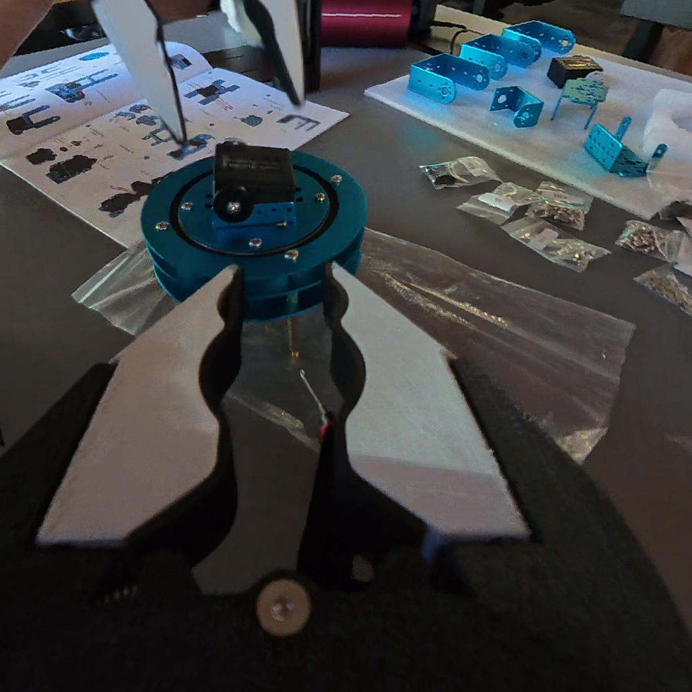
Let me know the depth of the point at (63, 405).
The point at (63, 405) sits 7.8cm from the camera.
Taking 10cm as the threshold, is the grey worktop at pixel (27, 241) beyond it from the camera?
Yes
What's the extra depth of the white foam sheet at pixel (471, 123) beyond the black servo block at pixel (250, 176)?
The white foam sheet at pixel (471, 123) is more remote from the camera than the black servo block at pixel (250, 176) by 24.9cm.
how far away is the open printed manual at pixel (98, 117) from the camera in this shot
The distance between the camera and the open printed manual at pixel (98, 117) comes out to 44.2cm.
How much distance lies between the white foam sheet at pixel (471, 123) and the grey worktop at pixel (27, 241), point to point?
The vector from the white foam sheet at pixel (471, 123) to the grey worktop at pixel (27, 241) has a length of 42.0cm.
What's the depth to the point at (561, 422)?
Judging by eye, the point at (561, 422) is 25.4cm from the camera.
